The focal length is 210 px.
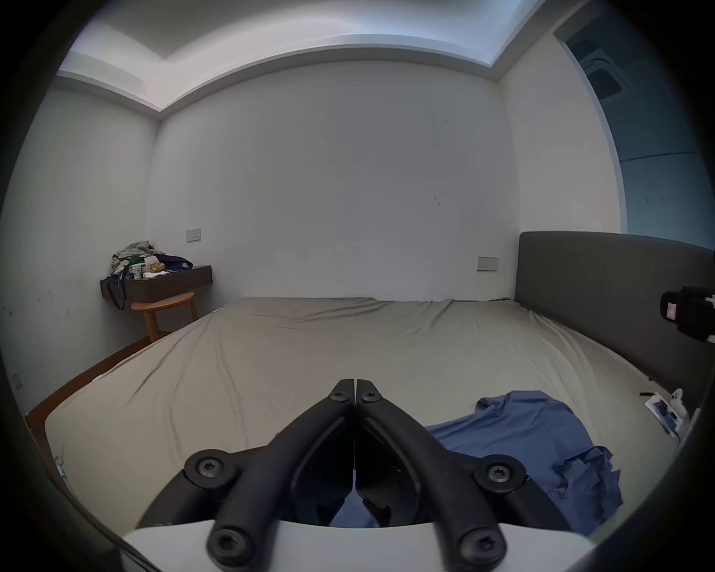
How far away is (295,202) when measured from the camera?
1.25 m

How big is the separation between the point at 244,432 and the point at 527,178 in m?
1.90

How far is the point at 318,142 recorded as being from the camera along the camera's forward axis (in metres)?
1.16

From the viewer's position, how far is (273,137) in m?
1.16

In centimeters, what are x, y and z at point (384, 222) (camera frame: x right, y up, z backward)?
(16.2, 40.0, -125.4)

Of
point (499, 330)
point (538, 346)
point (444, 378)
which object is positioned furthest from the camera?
point (499, 330)

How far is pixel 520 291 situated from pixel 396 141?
130.7 centimetres

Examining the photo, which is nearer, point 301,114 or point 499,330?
point 499,330

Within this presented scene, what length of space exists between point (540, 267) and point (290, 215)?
5.283ft

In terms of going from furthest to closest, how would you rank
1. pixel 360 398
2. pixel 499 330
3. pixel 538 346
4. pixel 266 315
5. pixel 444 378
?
pixel 266 315, pixel 499 330, pixel 538 346, pixel 444 378, pixel 360 398

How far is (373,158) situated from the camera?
3.852 feet

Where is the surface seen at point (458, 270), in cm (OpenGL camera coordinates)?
(66.2, 10.8, -129.0)

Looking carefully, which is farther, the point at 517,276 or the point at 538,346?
the point at 517,276

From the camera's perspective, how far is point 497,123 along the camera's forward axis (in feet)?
3.40

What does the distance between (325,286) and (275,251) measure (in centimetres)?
41.0

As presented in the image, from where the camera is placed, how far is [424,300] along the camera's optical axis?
133.8cm

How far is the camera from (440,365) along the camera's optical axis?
0.61 m

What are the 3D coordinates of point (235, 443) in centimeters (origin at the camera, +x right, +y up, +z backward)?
(-24.7, -31.4, -30.2)

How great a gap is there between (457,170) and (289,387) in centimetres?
147.7

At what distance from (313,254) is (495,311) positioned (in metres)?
1.16

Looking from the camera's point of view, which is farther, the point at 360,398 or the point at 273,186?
the point at 273,186

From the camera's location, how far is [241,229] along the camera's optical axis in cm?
129.5

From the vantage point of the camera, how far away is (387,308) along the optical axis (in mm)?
1184
